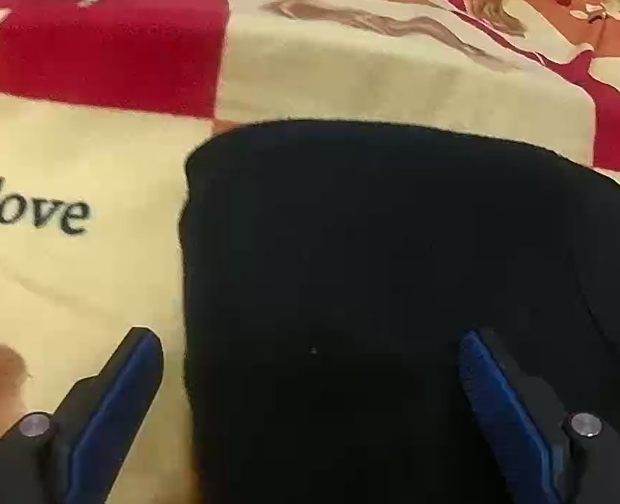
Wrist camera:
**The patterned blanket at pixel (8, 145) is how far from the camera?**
17.1 centimetres

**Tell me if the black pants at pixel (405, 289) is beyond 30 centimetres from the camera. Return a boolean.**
false

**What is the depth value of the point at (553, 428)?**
7.4 centimetres

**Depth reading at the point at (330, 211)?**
13.3 centimetres

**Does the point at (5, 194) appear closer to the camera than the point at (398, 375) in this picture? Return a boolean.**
false

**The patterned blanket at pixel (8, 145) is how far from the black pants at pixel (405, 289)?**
18.5 centimetres

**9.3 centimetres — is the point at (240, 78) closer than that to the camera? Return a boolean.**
false

